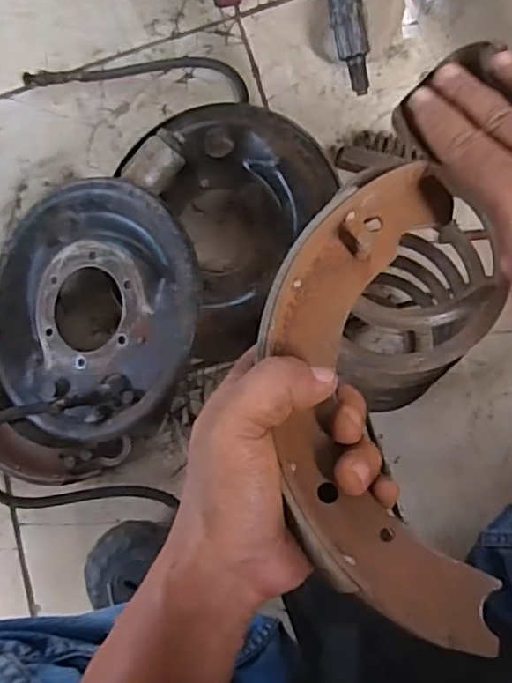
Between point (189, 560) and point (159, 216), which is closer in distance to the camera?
point (189, 560)

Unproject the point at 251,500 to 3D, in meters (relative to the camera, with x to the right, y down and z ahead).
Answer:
(-0.002, 0.063, 0.250)

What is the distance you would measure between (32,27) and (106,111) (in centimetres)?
14.5

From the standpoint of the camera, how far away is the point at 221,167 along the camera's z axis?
2.236 ft

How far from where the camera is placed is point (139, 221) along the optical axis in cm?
65.3

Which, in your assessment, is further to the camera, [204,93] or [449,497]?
[204,93]

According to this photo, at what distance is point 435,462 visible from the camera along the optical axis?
0.656 meters

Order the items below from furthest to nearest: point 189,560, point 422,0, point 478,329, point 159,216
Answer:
point 422,0 → point 159,216 → point 478,329 → point 189,560

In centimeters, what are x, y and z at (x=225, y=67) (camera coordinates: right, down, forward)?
(-3.7, -32.8, 76.0)

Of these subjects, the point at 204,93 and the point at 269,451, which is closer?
the point at 269,451

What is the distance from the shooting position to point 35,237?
71.3 centimetres

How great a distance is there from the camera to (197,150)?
679mm

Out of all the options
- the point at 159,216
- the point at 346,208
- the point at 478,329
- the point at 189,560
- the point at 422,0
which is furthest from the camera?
the point at 422,0

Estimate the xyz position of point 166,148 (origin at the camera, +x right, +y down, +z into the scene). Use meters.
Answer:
(-0.094, -0.201, 0.659)

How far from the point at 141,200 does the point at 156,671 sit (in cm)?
48.1

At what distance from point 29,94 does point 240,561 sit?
0.716m

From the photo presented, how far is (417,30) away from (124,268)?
43.8 cm

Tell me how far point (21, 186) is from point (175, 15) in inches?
11.15

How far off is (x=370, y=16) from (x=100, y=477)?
1.940 ft

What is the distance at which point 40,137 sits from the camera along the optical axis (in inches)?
30.45

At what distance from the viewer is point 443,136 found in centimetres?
30.7

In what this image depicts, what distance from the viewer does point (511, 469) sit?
0.645 meters

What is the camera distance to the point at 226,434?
253mm
